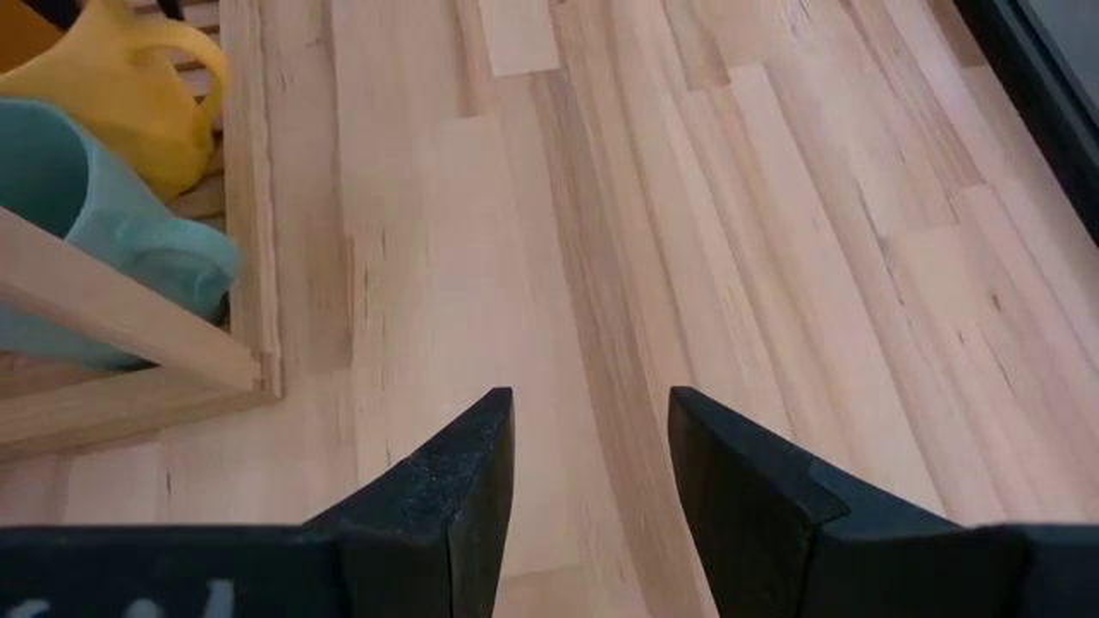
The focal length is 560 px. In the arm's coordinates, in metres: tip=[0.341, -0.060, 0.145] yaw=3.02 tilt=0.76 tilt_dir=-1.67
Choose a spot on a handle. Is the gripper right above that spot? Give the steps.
Handle: at (162, 33)
Where the gripper would land: (575, 487)
Offset right in the image ≈ -0.173 m
Offset up in the image ≈ 0.172 m
Image right, in the arm's axes = (cos(yaw), sin(yaw)) = (cos(3.02), sin(3.02)) = (-0.993, 0.121)
Image up, in the arm's axes = (-sin(yaw), cos(yaw)) = (-0.121, -0.993)
Move = offset right × image right + offset up × image up = -0.173 × (-0.993, 0.121) + 0.172 × (-0.121, -0.993) = (0.151, -0.192) m
Target = tip + move = (0.341, -0.060) + (0.151, -0.192) = (0.492, -0.252) m
Distance to move = √(0.151² + (-0.192)²) = 0.244 m
Lined up (within 0.02 m)? 0.244 ≥ 0.02, so no
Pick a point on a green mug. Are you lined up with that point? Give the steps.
Green mug: at (71, 187)
Where the gripper would land: (575, 487)
Offset right in the image ≈ -0.216 m
Offset up in the image ≈ 0.116 m
Image right, in the arm's axes = (cos(yaw), sin(yaw)) = (cos(3.02), sin(3.02)) = (-0.993, 0.121)
Image up, in the arm's axes = (-sin(yaw), cos(yaw)) = (-0.121, -0.993)
Move = offset right × image right + offset up × image up = -0.216 × (-0.993, 0.121) + 0.116 × (-0.121, -0.993) = (0.200, -0.141) m
Target = tip + move = (0.341, -0.060) + (0.200, -0.141) = (0.541, -0.201) m
Distance to move = √(0.200² + (-0.141)²) = 0.245 m
Lined up (within 0.02 m)? 0.245 ≥ 0.02, so no
